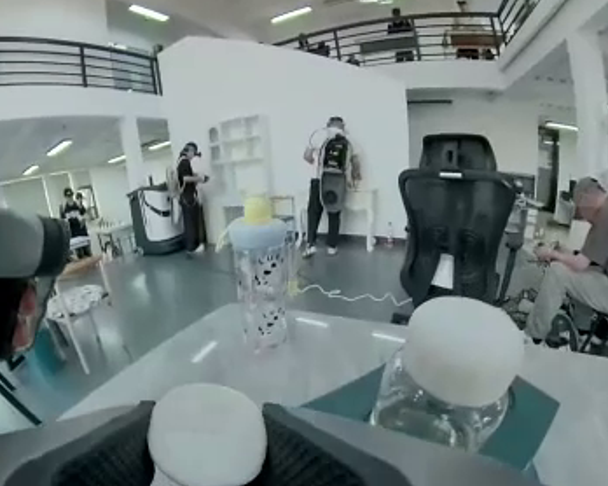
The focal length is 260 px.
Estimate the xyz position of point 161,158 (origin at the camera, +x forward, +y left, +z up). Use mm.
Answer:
(5061, 2940, 1946)

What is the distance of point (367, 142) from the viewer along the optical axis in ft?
11.610

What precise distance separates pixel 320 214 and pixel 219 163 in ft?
5.912

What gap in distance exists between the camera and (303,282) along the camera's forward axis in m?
2.661

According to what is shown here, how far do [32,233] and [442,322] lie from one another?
19.5cm

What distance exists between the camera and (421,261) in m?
1.428

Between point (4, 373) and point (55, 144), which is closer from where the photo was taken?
point (4, 373)

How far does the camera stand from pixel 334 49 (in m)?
4.736

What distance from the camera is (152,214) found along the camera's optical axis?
333.2 cm

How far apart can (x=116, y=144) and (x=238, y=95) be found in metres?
3.008

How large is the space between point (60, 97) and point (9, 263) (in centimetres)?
452.3

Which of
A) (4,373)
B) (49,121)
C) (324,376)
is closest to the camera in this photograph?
(324,376)

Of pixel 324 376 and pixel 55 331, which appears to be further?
pixel 55 331

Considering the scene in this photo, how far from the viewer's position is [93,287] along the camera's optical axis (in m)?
1.280

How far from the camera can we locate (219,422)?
7.9 cm

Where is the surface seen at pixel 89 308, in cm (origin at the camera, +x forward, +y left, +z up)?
(105.8, 111.8, -33.8)

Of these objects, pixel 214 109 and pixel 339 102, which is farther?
pixel 214 109

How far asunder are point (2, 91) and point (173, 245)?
10.821 feet

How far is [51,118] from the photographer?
2416 mm

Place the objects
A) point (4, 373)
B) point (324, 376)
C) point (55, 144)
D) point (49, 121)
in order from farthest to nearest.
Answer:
1. point (55, 144)
2. point (49, 121)
3. point (4, 373)
4. point (324, 376)

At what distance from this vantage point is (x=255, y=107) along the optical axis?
3753 millimetres

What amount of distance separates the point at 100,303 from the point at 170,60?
15.401 ft

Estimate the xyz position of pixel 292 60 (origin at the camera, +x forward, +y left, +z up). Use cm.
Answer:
(349.6, 0.6, 256.4)
